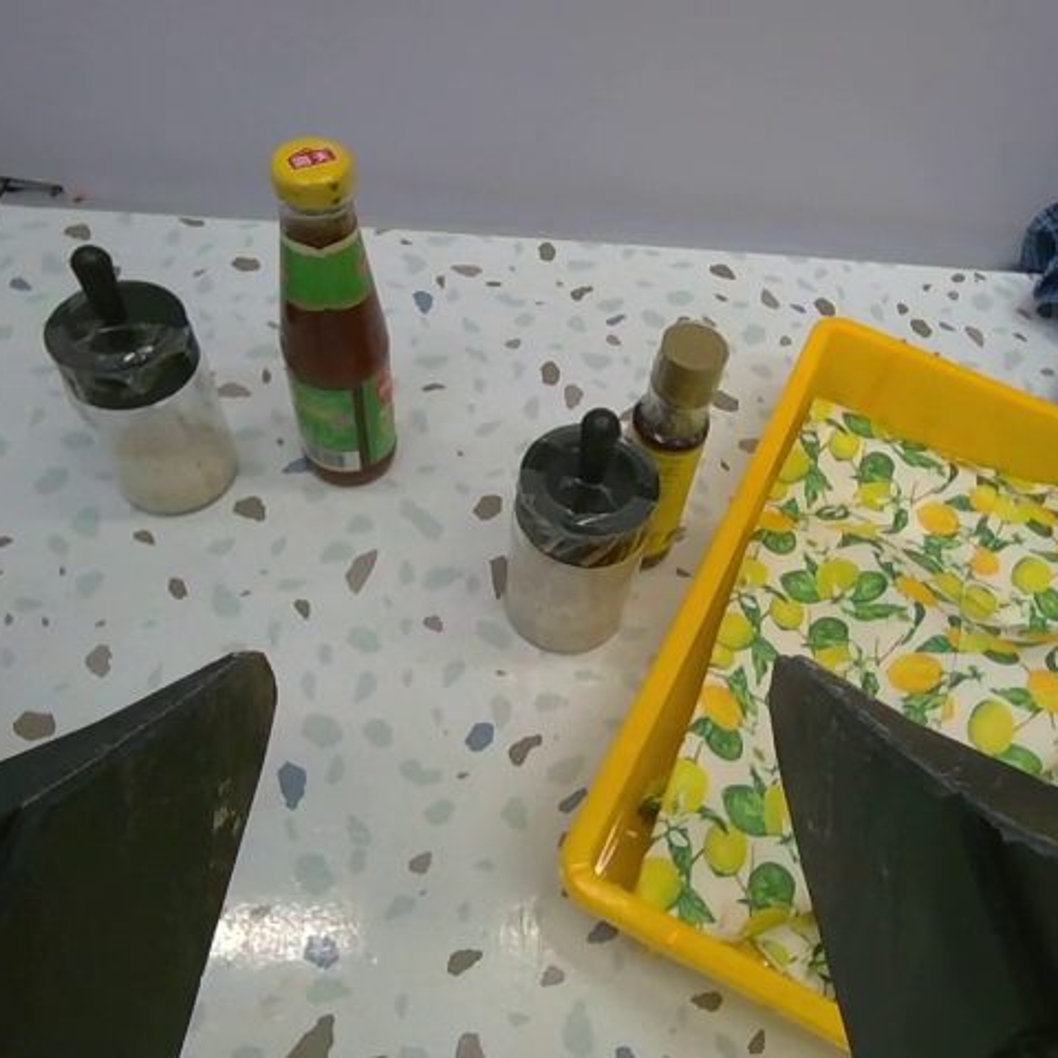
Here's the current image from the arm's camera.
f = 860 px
Set the gripper width for the round yellowish cap at <311, 170>: how wide is it in millimeters?
Answer: 32 millimeters.
How far is the sauce bottle at <329, 325> located from the round yellowish cap at <311, 170> in millimeters?
Answer: 72 millimeters.
Does a 90 millimeters opening suffice to grasp the sauce bottle at <329, 325> across its width? Reply YES or NO.
Answer: YES.
For the sauce bottle at <329, 325> and the round yellowish cap at <311, 170>, whose distance to the camera is larger?
Answer: The sauce bottle.
